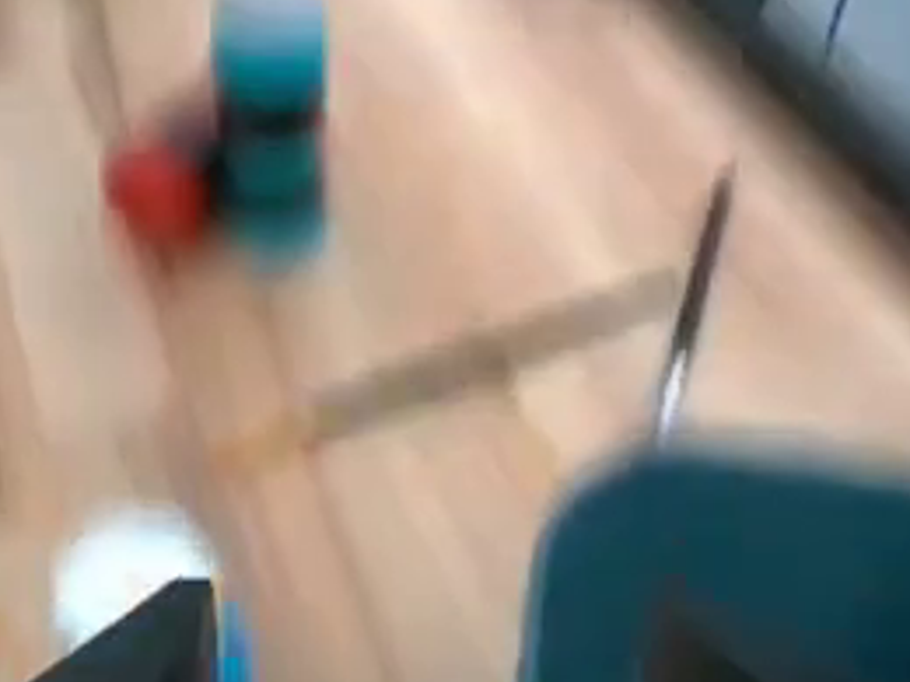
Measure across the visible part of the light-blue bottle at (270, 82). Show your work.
True span ≈ 3.2 cm
Edges: (215, 82), (323, 82)
Apparent span = 323 - 215 = 108 px
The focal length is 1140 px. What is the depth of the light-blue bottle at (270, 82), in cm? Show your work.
Depth = focal length · true span / apparent span = 1140 · 3.2 / 108 = 33.8 cm
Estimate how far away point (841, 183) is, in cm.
39.9
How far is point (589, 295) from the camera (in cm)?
36.5
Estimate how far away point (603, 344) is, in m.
0.351
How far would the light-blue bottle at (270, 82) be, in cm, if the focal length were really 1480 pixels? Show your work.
Depth = focal length · true span / apparent span = 1480 · 3.2 / 108 = 43.9 cm
